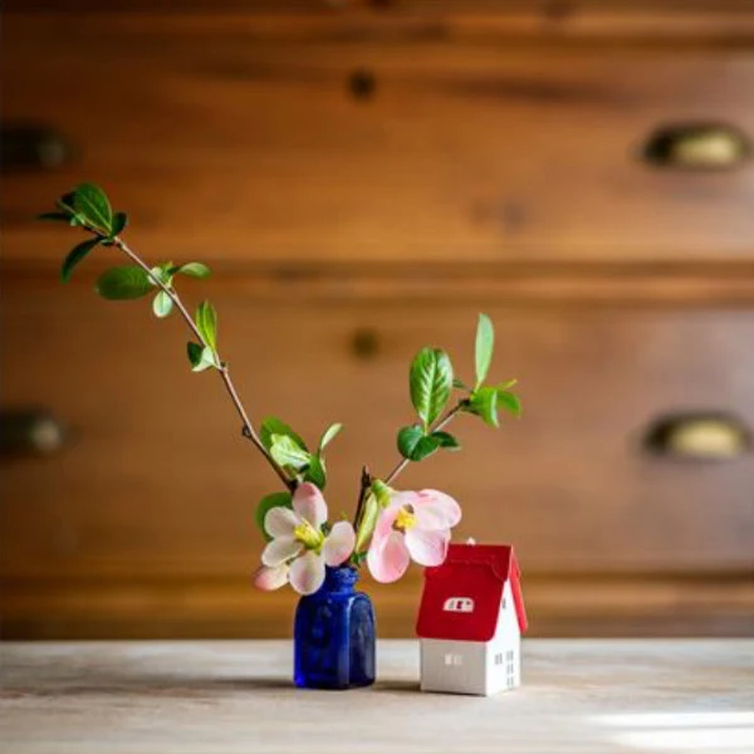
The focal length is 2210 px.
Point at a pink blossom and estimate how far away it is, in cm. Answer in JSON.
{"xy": [302, 543], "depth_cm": 95.6}
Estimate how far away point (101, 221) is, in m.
0.985
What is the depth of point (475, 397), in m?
0.991
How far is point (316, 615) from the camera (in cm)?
96.8
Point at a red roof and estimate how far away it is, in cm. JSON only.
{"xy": [469, 593], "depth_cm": 95.8}
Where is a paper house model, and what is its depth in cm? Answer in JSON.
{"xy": [473, 621], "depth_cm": 94.7}
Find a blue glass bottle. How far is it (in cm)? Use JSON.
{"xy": [334, 635], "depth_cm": 96.4}
